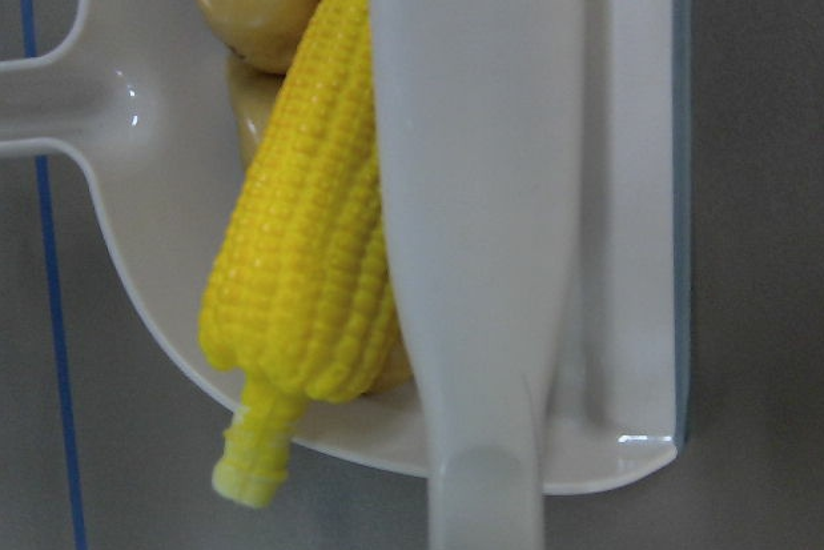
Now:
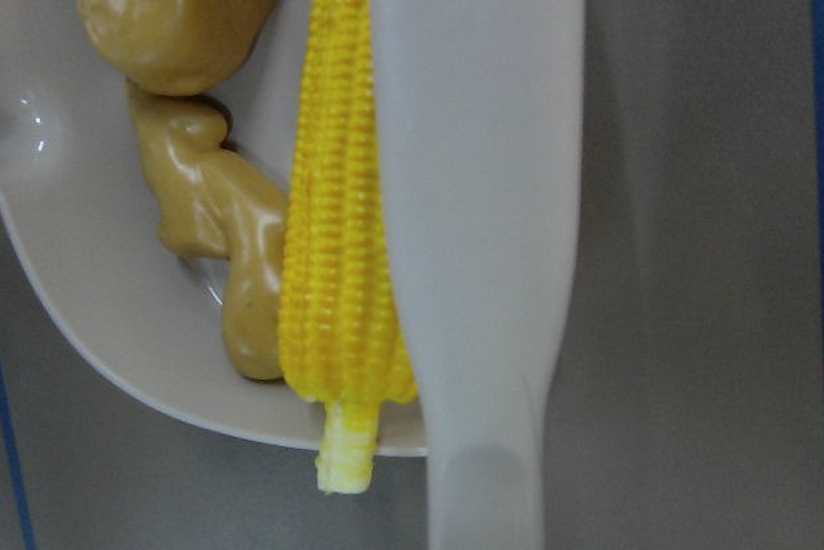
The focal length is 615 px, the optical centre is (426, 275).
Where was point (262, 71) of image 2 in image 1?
hidden
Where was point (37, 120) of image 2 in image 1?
[133, 93]
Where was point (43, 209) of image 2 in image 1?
[134, 187]
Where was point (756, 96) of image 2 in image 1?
out of view
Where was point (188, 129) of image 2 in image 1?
hidden
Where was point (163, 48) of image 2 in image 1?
[278, 9]
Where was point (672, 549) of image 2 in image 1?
out of view
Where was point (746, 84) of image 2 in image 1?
out of view
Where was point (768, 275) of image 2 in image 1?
out of view
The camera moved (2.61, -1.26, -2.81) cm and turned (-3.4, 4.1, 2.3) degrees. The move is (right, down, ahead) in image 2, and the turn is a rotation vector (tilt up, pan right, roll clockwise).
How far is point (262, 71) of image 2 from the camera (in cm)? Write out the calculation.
In image 1: hidden, so can't triangulate
Depth ~ 23.6 cm
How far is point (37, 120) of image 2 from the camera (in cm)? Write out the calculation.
In image 1: (133, 93)
Lens distortion: small
Without the rotation = (133, 93) rotated by (3.4, -4.1, -2.3) degrees = (62, 58)
Disparity in y = 58 - 120 = -62 px
Pixels from centre = 58 - 275 = -217 px
Depth = (focal length * move down - pixels from centre * move ahead) / disparity = (615 * (-1.26) - (-217) * (-2.81)) / (-62) = (-774.9 - 609.77) / (-62) = -1384.67 / (-62) = 22.3 cm
